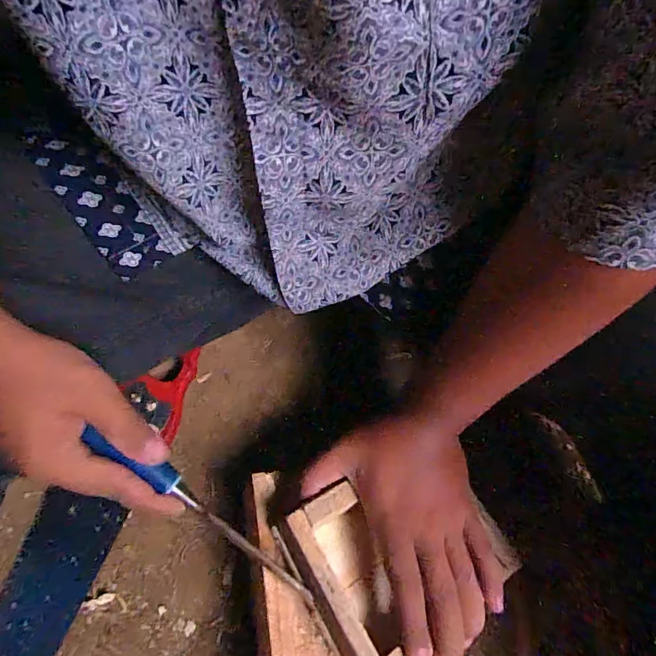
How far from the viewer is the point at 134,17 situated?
19.8 centimetres

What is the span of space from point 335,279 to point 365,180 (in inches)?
3.08

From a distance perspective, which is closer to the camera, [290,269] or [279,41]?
[279,41]

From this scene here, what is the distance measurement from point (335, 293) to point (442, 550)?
0.648 feet

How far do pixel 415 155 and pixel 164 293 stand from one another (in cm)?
21.1

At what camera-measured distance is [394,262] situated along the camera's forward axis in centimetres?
30.1

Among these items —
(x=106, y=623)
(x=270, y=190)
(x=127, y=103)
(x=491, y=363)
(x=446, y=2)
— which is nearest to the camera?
(x=446, y=2)

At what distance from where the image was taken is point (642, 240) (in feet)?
0.635

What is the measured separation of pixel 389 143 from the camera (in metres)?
0.230

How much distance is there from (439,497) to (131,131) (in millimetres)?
310

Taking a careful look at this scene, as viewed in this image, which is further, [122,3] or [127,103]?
[127,103]

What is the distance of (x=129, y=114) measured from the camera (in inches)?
8.91

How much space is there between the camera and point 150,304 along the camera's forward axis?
1.116 ft

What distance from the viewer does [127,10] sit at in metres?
0.195

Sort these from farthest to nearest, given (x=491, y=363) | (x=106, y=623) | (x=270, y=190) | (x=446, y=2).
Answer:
(x=106, y=623) → (x=491, y=363) → (x=270, y=190) → (x=446, y=2)

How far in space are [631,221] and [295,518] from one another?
26.8cm

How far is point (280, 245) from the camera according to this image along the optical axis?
0.991ft

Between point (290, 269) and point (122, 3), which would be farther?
point (290, 269)

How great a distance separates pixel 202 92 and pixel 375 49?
0.329 feet

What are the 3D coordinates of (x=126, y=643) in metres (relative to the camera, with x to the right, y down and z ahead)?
(-0.158, 0.249, 0.356)

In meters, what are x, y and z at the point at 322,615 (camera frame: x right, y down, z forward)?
(-0.004, 0.198, 0.311)

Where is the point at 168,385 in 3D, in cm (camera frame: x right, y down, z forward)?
(-15.4, 5.6, 43.5)

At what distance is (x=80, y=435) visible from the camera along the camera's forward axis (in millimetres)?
274
